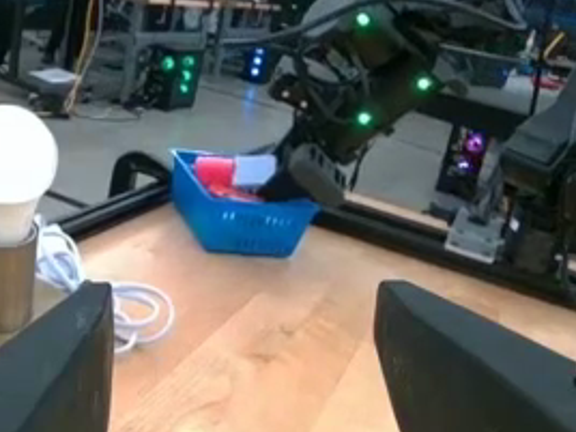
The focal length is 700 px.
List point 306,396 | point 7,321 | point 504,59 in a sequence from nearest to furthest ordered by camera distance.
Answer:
point 7,321 → point 306,396 → point 504,59

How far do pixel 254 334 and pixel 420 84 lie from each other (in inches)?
10.07

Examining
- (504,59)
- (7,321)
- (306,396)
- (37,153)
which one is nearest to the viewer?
(37,153)

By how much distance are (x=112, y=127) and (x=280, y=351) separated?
3423 millimetres

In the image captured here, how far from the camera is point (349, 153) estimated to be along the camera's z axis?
661 mm

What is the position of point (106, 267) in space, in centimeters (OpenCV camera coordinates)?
(-15.2, 4.3, 56.9)

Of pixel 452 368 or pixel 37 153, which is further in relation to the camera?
pixel 37 153

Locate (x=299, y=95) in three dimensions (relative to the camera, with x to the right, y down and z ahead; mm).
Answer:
(8, -108, 628)

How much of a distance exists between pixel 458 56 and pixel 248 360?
1.069ft

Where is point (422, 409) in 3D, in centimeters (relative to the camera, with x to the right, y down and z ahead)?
(1.7, 2.5, 9.5)

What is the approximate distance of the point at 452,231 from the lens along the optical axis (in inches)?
31.47

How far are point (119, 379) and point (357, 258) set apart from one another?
35.5 cm

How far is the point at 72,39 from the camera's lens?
4072mm

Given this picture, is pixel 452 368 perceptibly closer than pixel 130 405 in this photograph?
Yes

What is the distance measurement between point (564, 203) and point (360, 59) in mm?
270

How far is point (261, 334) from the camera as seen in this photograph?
0.53 metres

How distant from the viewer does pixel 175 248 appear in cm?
64.6

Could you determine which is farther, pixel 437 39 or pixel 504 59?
pixel 504 59

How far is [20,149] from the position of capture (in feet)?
1.18

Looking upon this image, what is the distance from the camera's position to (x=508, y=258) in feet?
2.53

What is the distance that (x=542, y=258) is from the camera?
2.474 ft

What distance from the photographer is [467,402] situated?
0.08 meters

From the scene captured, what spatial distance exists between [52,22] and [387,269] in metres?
3.84
